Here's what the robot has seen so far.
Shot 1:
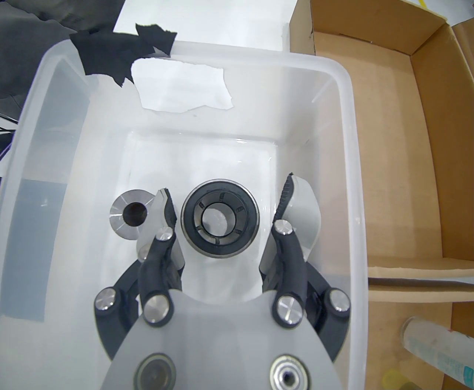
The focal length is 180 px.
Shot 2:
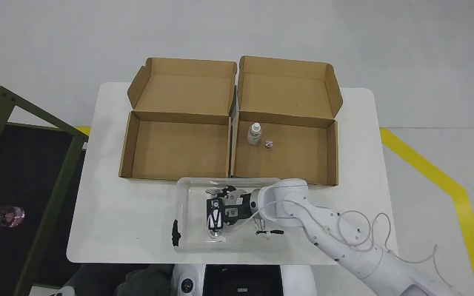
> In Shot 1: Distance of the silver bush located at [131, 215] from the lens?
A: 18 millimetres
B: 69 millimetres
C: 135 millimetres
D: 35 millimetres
C
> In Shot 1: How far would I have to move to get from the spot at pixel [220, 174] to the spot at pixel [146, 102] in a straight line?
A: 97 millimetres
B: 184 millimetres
A
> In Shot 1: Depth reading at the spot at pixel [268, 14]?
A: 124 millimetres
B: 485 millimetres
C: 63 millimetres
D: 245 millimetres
D
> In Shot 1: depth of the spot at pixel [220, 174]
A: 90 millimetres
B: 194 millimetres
B
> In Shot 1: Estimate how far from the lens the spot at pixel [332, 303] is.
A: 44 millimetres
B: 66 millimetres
B
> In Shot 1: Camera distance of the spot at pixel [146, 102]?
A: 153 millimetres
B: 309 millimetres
A
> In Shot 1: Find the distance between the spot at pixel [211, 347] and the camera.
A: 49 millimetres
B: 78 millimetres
A
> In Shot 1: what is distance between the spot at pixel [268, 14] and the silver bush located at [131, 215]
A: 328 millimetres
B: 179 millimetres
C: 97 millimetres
A
